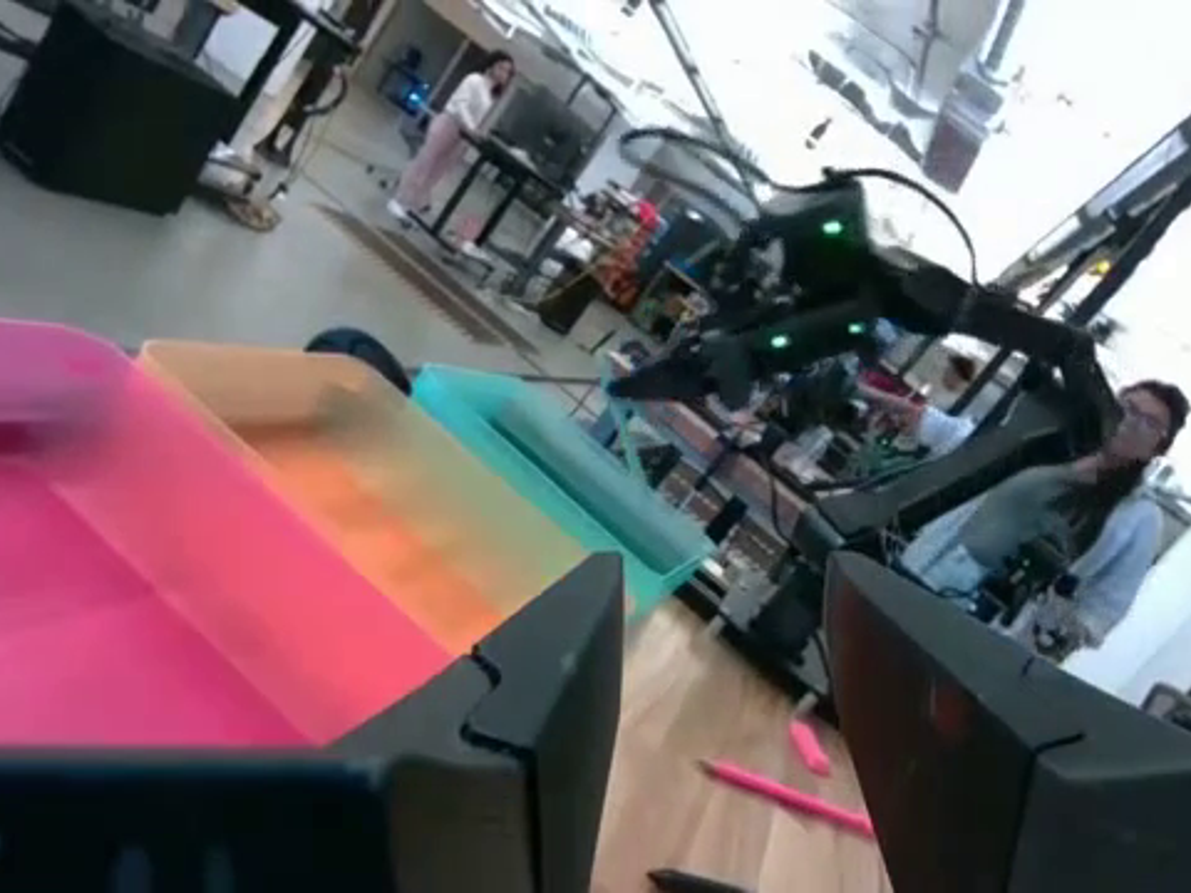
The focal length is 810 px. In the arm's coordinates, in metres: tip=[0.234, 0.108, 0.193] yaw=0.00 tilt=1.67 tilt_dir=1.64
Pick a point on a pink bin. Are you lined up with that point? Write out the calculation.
Pink bin: at (16, 519)
Spot straight below the gripper: below the picture
Gap right in the picture ≈ -0.191 m
Gap up in the picture ≈ 0.212 m
Picture right, in the arm's axes = (cos(yaw), sin(yaw)) = (cos(0.00), sin(0.00)) = (1.000, 0.000)
Picture up, in the arm's axes = (-sin(yaw), cos(yaw)) = (0.000, 1.000)
Move = gap right × picture right + gap up × picture up = -0.191 × (1.000, 0.000) + 0.212 × (0.000, 1.000) = (-0.191, 0.212) m
Target = tip + move = (0.234, 0.108) + (-0.191, 0.212) = (0.043, 0.320) m
Distance to move = √((-0.191)² + 0.212²) = 0.285 m
Lined up (within 0.02 m)? 0.285 ≥ 0.02, so no
